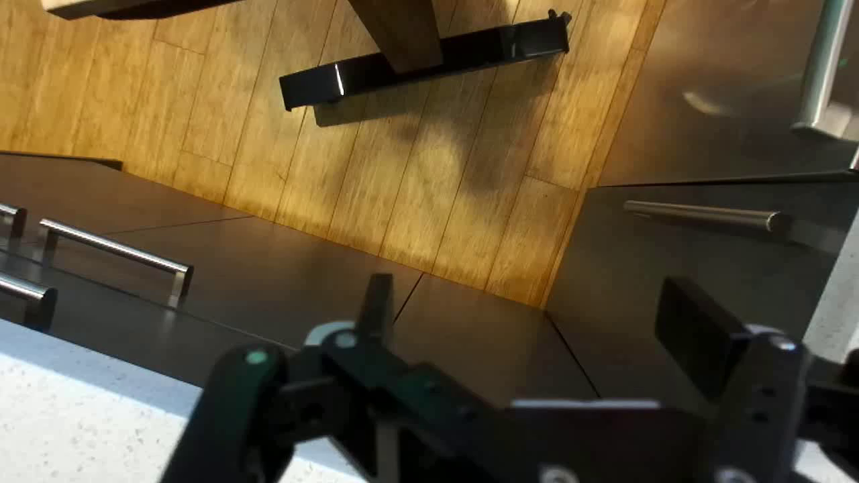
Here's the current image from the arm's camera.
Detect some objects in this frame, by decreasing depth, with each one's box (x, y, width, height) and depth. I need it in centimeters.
- black metal stand: [280, 10, 292, 101], 106.3 cm
- dark brown cabinet: [547, 182, 312, 228], 74.5 cm
- dark brown cabinet: [0, 157, 596, 250], 69.1 cm
- stainless steel appliance: [601, 0, 258, 186], 57.8 cm

